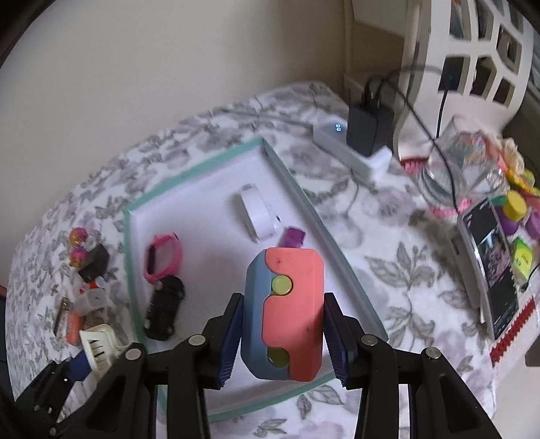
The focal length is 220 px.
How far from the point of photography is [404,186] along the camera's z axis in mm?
252

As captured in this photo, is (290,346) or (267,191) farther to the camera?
(267,191)

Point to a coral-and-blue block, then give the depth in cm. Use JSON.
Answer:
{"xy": [289, 311], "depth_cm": 9.9}

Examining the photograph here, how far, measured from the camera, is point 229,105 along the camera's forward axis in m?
0.42

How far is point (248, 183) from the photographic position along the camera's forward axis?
0.948 feet

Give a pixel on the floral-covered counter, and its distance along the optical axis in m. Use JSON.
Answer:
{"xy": [384, 275], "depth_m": 0.201}

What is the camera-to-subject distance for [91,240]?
0.30 metres

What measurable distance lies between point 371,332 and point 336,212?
13.8 centimetres

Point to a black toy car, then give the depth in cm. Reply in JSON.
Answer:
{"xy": [165, 309], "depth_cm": 19.9}

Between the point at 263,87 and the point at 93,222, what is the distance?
1.473ft

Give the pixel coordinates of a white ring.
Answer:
[257, 214]

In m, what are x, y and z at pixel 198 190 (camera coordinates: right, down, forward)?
(-0.101, -0.043, 0.299)

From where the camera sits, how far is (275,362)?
9.0 cm

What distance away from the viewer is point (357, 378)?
58 mm

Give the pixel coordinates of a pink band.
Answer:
(164,257)

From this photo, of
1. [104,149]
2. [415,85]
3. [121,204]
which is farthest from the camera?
[104,149]

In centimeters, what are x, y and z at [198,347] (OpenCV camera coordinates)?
(-2.8, 4.7, 6.9)

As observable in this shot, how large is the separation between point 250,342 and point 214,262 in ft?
0.50

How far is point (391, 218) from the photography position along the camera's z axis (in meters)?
0.23

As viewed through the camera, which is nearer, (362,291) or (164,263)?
(362,291)

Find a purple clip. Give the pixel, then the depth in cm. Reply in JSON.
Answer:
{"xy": [294, 236], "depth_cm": 22.6}

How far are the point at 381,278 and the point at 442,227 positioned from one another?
117 millimetres

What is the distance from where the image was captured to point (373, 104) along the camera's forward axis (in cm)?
19.9
